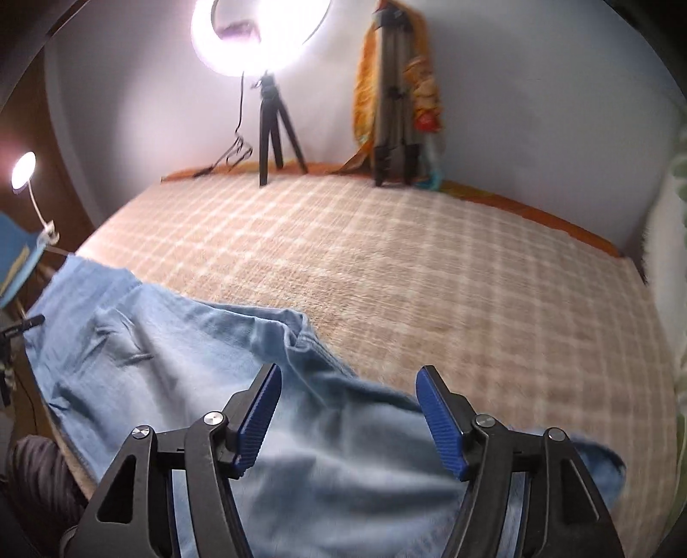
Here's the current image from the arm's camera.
Which of the point at (174, 264) and the point at (313, 371) is at the front, depth-wise?
A) the point at (313, 371)
B) the point at (174, 264)
A)
What's the camera depth reading for the point at (281, 519)?
A) 2.2 inches
B) 1.1 inches
C) 4.3 inches
D) 0.6 inches
C)
distance camera the point at (224, 218)
A) 12.3 inches
B) 17.4 inches
A)
Judging by depth only, is the point at (161, 403) nearer to the viewer than the point at (413, 86)?
A) No
B) Yes
B)
I need the actual distance from the point at (281, 519) to the point at (230, 324), not the on-screen one.
A) 5.9 inches
B) 0.7 inches
C) 1.5 inches
D) 2.9 inches
A)
For the log: distance between the point at (224, 218) and the point at (313, 371)?
A) 42.1 inches
B) 9.9 inches
C) 20.4 inches
B)
